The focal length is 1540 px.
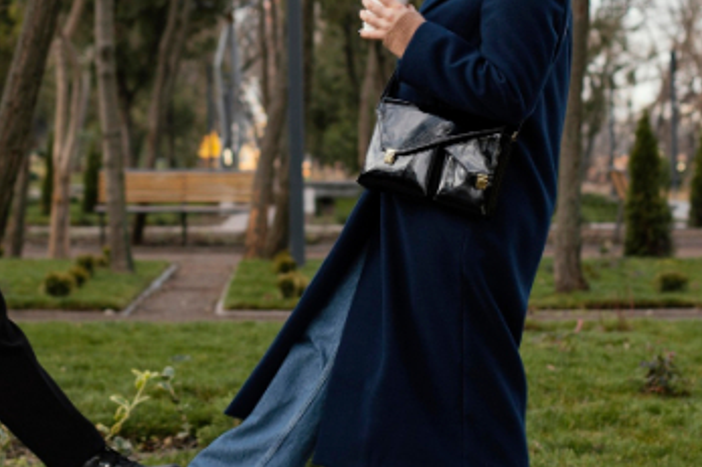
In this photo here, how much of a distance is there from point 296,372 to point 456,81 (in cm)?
81

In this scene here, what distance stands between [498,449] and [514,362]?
196mm

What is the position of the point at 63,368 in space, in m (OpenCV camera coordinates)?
(-1.44, 0.68, 7.73)

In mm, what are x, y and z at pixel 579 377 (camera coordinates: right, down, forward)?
(1085, 679, 7410)

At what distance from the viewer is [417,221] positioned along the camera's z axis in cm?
344

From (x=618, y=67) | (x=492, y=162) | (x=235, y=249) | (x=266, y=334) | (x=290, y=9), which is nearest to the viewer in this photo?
(x=492, y=162)

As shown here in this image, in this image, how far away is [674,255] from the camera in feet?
58.5

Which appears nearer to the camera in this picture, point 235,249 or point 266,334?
point 266,334

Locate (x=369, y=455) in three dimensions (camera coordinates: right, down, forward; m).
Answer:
(0.04, 0.49, 3.43)

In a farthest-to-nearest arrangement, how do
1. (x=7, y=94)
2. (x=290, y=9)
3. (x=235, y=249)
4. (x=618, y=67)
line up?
(x=618, y=67)
(x=235, y=249)
(x=290, y=9)
(x=7, y=94)

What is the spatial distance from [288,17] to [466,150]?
37.7ft

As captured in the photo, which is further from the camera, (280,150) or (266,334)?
(280,150)

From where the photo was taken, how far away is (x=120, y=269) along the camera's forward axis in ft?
50.3

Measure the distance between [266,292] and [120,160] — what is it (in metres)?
3.64

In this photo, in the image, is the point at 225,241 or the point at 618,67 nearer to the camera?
the point at 225,241

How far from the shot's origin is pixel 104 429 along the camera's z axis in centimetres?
594

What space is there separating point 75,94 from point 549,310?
9.11 m

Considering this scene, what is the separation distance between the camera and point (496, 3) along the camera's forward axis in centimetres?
337

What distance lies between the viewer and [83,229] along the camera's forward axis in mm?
24567

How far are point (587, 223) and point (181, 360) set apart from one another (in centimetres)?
1691

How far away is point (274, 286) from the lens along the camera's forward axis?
13.3 metres

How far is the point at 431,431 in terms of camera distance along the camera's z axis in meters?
3.43

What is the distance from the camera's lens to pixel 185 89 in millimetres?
46902
